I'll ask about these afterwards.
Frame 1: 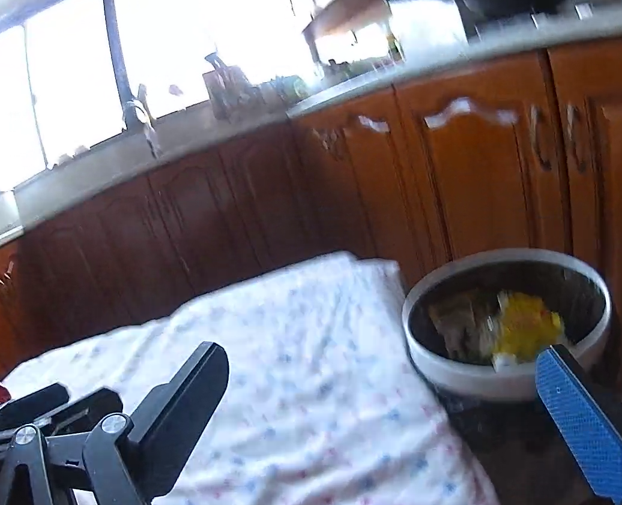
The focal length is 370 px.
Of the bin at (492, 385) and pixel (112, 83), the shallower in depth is the bin at (492, 385).
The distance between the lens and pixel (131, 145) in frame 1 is 6.4 ft.
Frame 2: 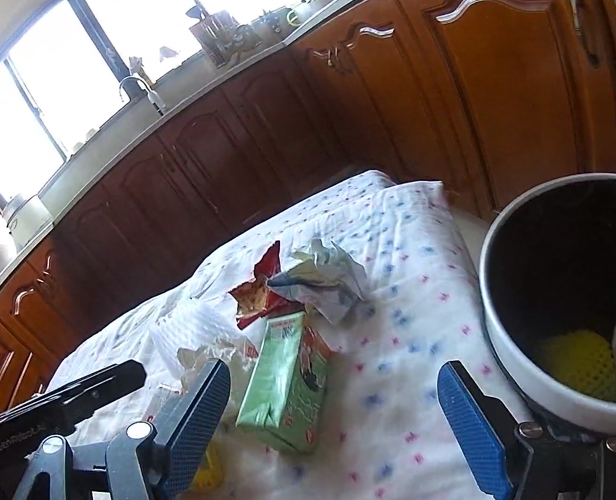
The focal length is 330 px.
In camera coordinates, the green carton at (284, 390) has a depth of 0.6 ft.
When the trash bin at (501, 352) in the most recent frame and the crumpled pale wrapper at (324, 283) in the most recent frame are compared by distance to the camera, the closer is the trash bin.
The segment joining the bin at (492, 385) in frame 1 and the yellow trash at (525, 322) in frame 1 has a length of 0.2 ft.
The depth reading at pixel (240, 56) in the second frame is 5.3 ft.
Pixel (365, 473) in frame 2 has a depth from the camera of 0.5 ft.
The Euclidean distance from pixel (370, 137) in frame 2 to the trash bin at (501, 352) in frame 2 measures 4.0 ft.
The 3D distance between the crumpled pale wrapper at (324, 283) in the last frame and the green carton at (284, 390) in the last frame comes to 0.3 ft.
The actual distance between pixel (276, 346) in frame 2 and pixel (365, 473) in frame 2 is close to 0.3 ft.
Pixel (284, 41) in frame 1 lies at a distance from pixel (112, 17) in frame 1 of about 4.0 ft.
